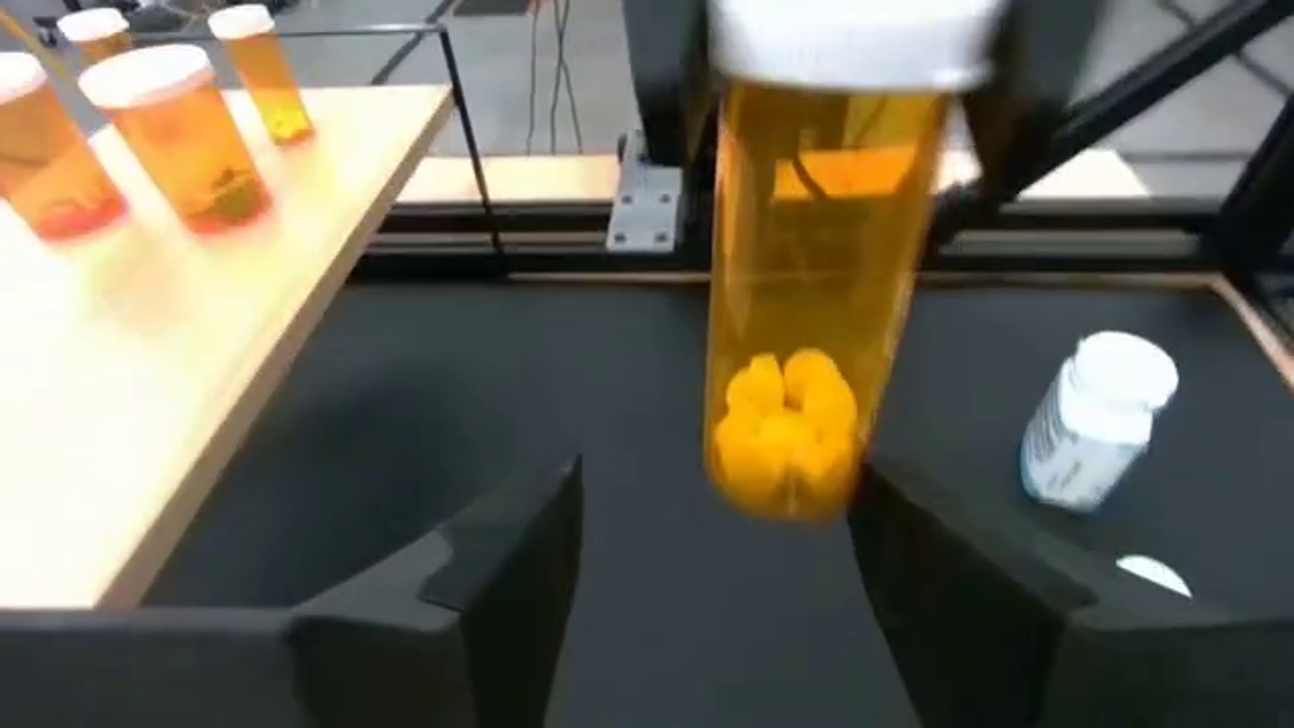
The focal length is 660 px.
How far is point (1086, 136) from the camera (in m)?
0.410
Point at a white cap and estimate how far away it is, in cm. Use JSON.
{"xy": [811, 43], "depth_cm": 5.9}
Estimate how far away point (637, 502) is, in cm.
35.7
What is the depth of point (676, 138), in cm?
6.1
